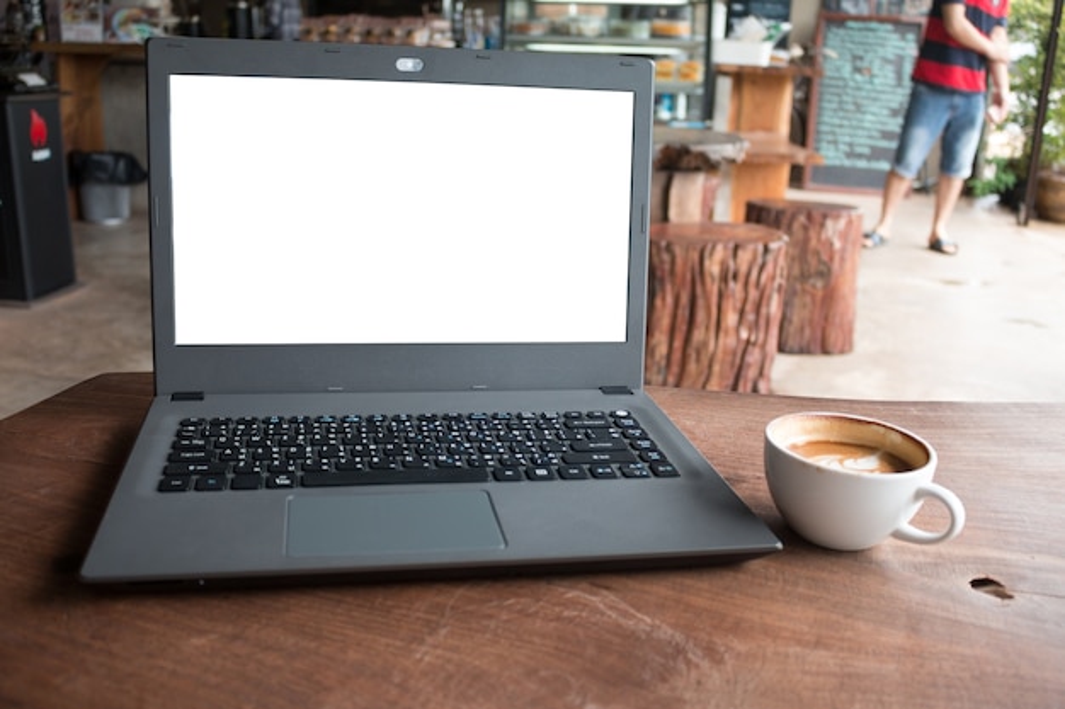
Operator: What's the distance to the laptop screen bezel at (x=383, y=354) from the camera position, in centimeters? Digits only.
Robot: 108.0
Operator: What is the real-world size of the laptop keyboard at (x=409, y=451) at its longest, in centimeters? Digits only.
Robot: 29.1
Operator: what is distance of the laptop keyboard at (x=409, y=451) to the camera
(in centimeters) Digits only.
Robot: 97.2
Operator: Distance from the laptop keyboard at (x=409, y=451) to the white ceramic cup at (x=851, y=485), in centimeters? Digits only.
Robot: 26.4
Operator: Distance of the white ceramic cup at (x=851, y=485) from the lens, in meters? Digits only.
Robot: 0.883
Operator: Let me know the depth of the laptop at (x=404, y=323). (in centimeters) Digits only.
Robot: 108.5
